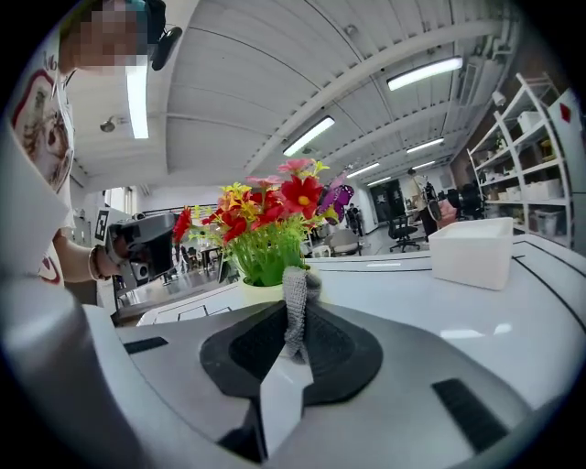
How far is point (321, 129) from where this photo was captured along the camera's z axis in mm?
2056

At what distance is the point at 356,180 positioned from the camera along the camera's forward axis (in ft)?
16.316

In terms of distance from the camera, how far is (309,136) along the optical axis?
2.224 meters

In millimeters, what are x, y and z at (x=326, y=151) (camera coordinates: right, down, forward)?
(887, -2334, 3585)

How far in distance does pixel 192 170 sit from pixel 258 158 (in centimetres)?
164.6

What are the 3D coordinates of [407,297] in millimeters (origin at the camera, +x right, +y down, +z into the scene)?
(160, 91, 154)

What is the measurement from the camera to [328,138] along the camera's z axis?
2949 millimetres

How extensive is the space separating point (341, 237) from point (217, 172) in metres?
3.383

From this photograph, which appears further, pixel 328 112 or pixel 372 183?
pixel 372 183

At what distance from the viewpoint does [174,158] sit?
208.5 cm

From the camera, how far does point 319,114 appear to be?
83.24 inches

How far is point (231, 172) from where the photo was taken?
134.41 inches

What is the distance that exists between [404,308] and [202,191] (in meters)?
6.338

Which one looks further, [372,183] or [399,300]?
[372,183]

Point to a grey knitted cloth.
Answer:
[293, 299]

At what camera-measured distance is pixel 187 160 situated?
2344mm

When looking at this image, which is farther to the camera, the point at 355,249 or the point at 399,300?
the point at 355,249

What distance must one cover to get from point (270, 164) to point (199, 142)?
6.600ft
